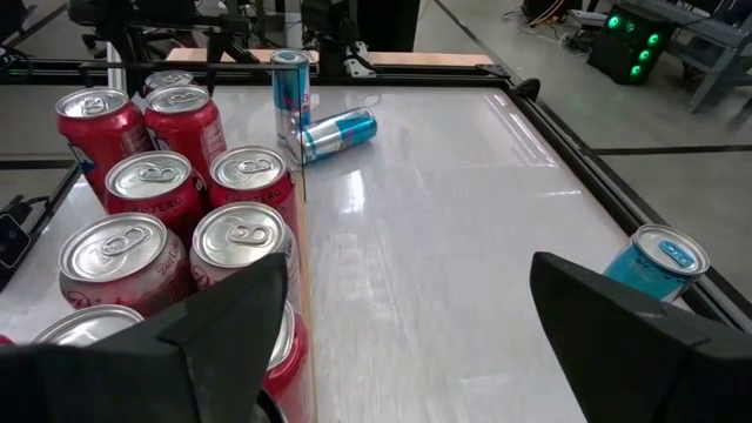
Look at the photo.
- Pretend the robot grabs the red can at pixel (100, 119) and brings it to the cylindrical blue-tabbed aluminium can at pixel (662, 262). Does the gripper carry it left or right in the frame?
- Right
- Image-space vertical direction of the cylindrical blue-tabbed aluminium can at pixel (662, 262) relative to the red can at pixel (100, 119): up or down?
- Down
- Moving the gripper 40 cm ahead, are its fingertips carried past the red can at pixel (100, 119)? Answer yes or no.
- Yes
